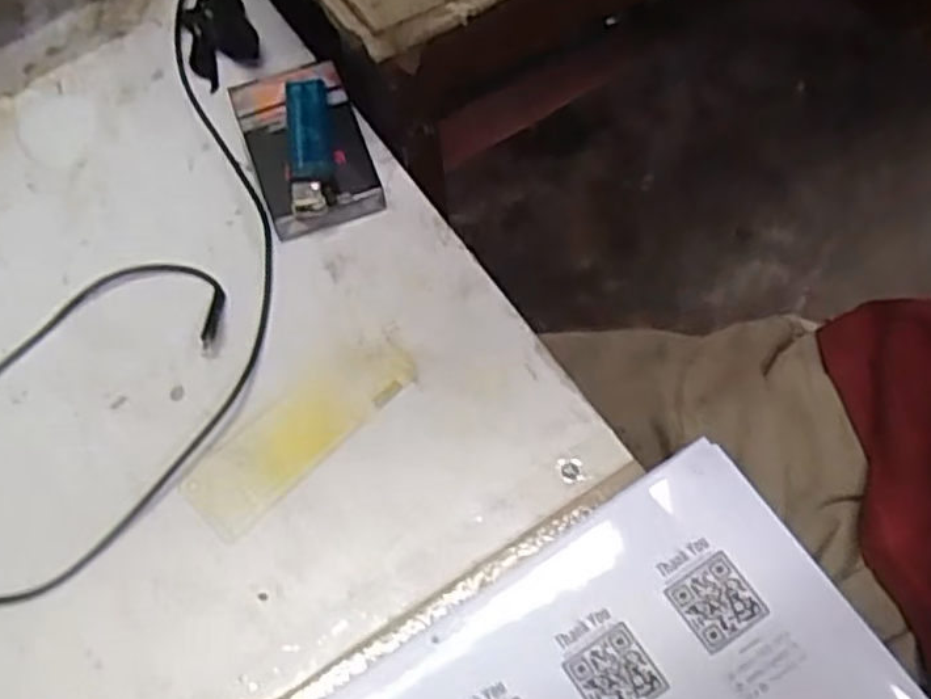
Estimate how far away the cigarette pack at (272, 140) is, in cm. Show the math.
Endpoints: (279, 72), (334, 226)
Actual size ≈ 8.9 cm
Apparent size = √((334 - 279)² + (226 - 72)²) = 164 px
Focal length ≈ 840 px
Depth = focal length × actual size / apparent size = 840 × 8.9 / 164 = 45.6 cm
